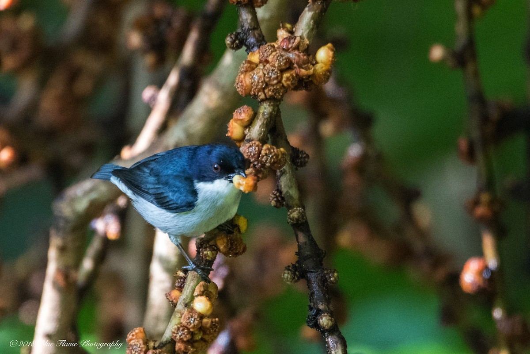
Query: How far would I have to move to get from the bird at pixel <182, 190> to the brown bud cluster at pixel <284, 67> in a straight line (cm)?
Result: 12.5
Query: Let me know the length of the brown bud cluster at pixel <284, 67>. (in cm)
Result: 4.6
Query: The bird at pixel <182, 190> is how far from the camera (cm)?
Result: 43.6
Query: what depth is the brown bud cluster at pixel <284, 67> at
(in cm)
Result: 34.0
